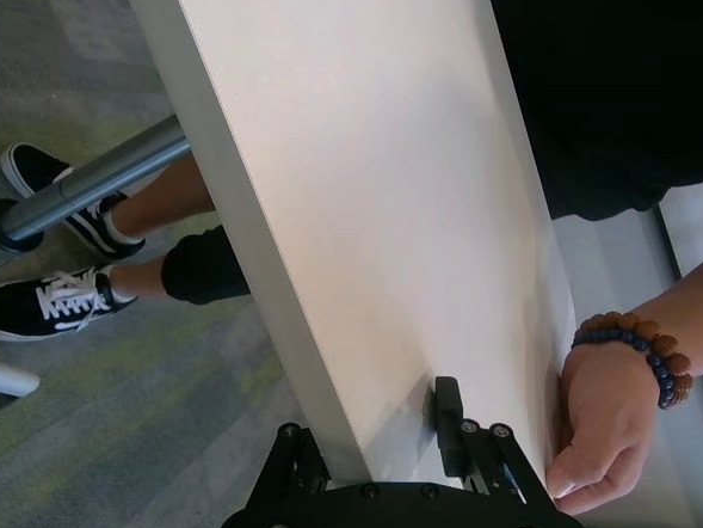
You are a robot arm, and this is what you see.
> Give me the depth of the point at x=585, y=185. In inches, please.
Roughly 19.1 inches from the viewpoint.
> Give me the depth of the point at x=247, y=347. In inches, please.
Roughly 44.2 inches from the viewpoint.
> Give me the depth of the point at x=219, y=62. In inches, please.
Roughly 4.6 inches from the viewpoint.
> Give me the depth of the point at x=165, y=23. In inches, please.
Roughly 4.5 inches from the viewpoint.
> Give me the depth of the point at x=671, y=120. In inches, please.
Roughly 15.8 inches from the viewpoint.
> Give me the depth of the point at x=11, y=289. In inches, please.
Roughly 27.9 inches from the viewpoint.
